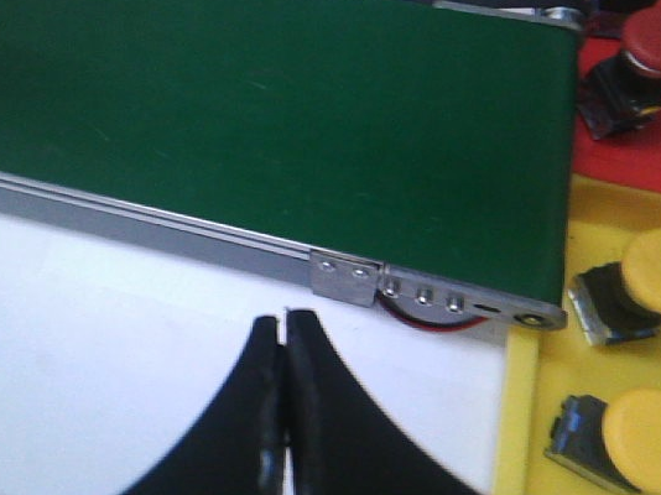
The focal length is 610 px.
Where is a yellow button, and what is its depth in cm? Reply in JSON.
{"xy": [650, 261], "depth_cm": 25.9}
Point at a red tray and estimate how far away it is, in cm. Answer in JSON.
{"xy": [643, 159], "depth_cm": 35.7}
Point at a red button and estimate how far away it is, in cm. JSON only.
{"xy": [650, 36], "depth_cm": 30.4}
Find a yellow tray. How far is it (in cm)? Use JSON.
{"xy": [551, 366], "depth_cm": 31.7}
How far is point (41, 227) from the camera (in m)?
0.365
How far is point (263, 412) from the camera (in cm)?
8.1
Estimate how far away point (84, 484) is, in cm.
30.6
